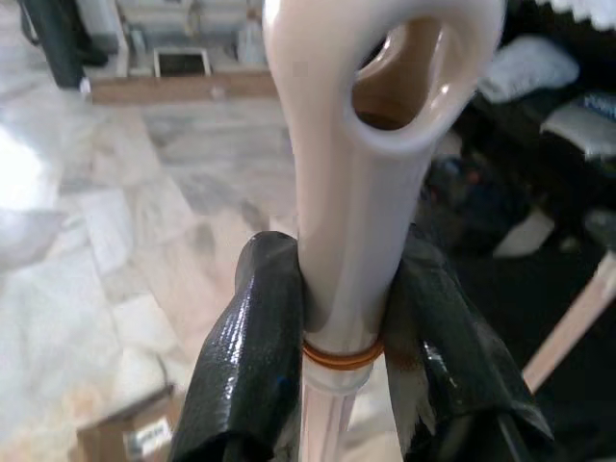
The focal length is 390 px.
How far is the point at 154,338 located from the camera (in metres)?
0.94

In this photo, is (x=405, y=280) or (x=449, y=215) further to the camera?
(x=449, y=215)

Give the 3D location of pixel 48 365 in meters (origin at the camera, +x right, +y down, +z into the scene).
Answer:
(-0.599, 0.308, 0.881)

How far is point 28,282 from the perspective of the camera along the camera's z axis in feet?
3.33

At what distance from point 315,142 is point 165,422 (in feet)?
3.00

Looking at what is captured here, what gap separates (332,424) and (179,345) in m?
0.89

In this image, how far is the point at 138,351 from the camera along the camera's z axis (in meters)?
0.92

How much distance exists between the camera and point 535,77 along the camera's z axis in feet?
3.39

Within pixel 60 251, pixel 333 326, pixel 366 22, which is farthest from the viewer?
pixel 60 251

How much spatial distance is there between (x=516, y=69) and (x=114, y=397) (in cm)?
126.2

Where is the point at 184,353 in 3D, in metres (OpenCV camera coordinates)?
(-0.305, 0.295, 0.925)

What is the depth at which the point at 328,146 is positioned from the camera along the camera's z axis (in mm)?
60

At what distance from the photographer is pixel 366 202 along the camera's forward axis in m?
0.06

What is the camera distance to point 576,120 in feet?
2.98

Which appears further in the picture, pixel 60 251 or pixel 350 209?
pixel 60 251

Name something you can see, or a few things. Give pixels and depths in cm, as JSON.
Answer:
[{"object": "glossy cream broom handle", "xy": [351, 192], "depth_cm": 6.2}]

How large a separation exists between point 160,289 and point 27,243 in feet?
1.40

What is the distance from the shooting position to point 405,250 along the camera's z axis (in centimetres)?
8.0
